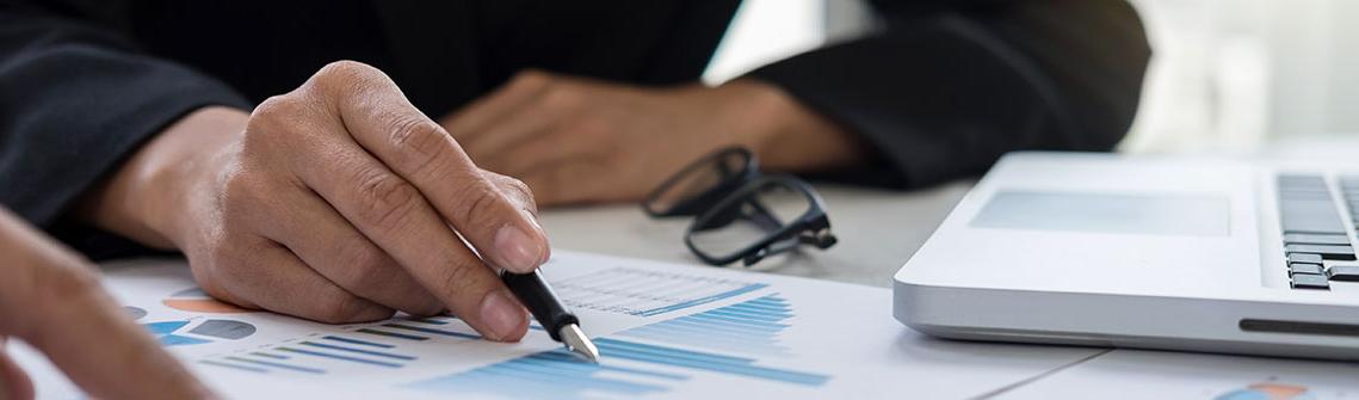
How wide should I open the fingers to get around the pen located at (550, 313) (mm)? 11
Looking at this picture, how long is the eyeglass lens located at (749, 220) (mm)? 66
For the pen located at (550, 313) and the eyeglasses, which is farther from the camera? eyeglasses
